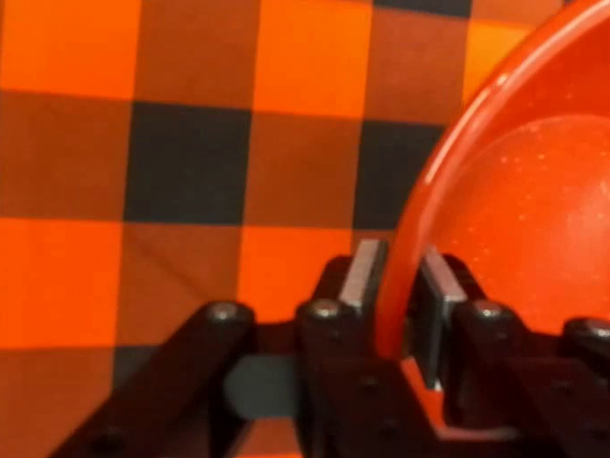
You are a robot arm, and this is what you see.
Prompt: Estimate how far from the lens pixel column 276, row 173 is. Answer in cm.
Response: 22.9cm

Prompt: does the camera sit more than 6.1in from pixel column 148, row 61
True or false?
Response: True

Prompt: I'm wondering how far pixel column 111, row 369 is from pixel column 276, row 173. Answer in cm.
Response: 8.6cm

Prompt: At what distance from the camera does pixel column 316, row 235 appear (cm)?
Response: 23.6cm

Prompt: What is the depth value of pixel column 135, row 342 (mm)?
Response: 218mm

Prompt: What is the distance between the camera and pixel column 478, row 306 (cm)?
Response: 13.0cm

